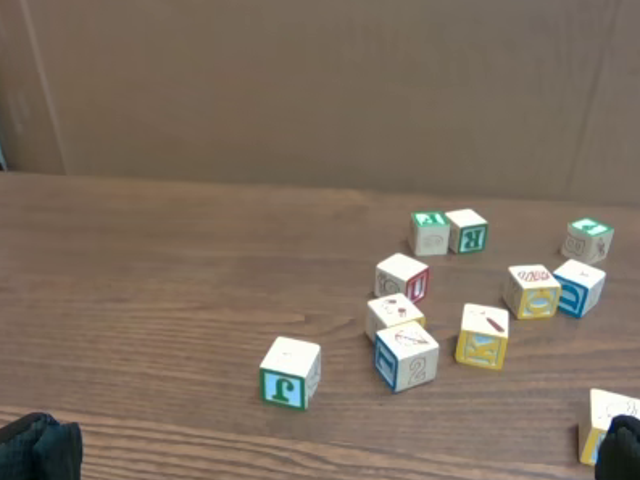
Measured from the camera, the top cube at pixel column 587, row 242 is 459 mm away.
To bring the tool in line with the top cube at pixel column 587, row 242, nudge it right.
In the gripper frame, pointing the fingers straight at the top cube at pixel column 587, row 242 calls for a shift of 235 mm right and 115 mm down.
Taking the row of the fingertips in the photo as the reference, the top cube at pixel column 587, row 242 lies above it.
